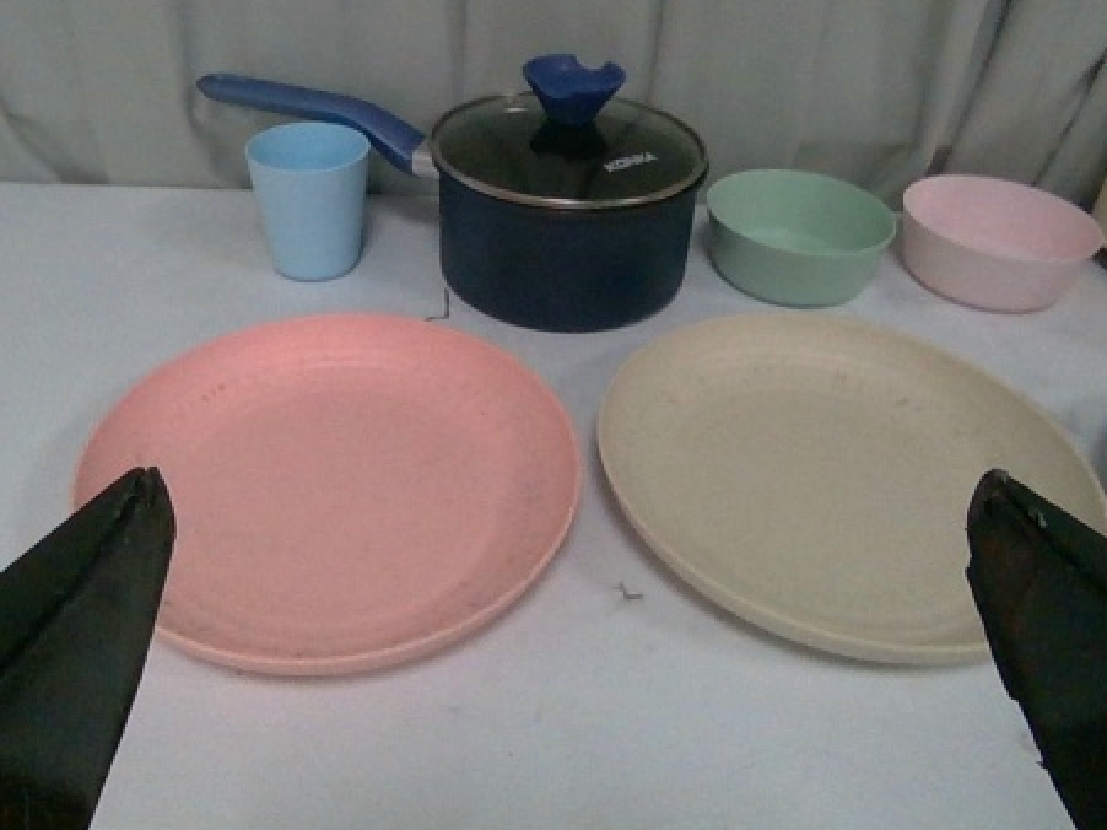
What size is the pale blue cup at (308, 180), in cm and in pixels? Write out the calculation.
Real size ≈ 10.0 cm
Edges: (308, 124), (308, 278)
Size in pixels = 278 − 124 = 154 px
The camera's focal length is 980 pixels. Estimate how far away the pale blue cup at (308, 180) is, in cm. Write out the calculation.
Depth = focal length × real size / size in pixels = 980 × 10.0 / 154 = 63.6 cm
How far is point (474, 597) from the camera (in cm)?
39.6
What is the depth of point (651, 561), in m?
0.428
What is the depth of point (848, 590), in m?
0.411
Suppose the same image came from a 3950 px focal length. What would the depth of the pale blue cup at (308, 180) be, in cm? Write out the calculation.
Depth = focal length × real size / size in pixels = 3950 × 10.0 / 154 = 256.5 cm
